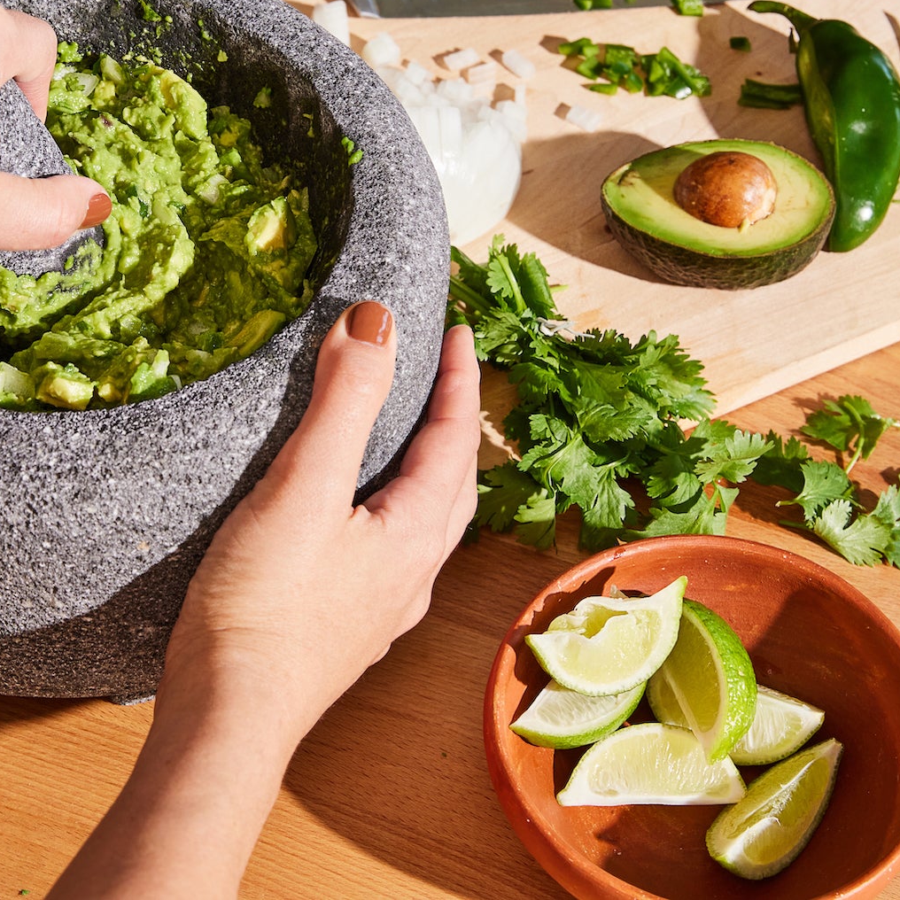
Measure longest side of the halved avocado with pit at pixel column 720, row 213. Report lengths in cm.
roughly 8.0 centimeters
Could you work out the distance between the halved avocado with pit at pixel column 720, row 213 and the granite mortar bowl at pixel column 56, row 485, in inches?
roughly 10.9 inches
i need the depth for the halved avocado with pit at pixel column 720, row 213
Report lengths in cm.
roughly 59.9 centimeters
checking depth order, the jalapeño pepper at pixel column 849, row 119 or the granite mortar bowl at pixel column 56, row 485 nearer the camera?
the granite mortar bowl
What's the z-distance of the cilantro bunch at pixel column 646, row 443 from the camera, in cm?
roughly 55.9 centimeters
